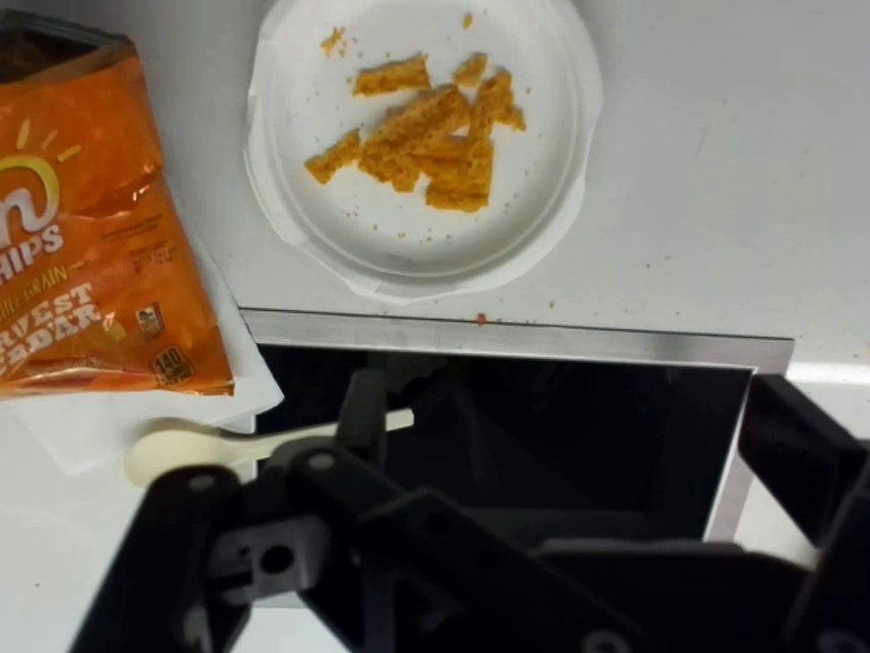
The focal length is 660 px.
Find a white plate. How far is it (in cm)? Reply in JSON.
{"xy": [536, 187], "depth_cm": 29.5}
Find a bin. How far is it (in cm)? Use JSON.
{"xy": [523, 339], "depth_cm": 32.9}
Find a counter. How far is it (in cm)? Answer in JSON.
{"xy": [758, 163], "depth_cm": 30.1}
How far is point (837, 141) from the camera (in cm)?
29.8
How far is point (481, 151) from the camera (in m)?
0.29
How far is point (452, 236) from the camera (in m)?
0.30
